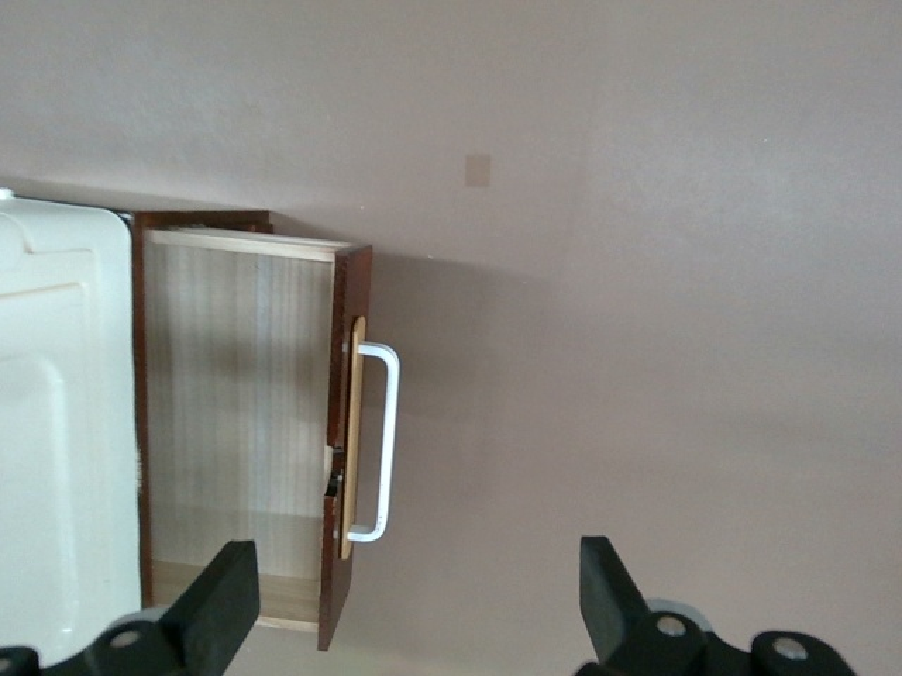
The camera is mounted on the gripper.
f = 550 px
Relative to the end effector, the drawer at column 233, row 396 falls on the left.
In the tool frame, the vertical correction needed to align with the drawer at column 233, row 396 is 4 centimetres down.
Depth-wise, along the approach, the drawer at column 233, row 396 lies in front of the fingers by 30 centimetres.
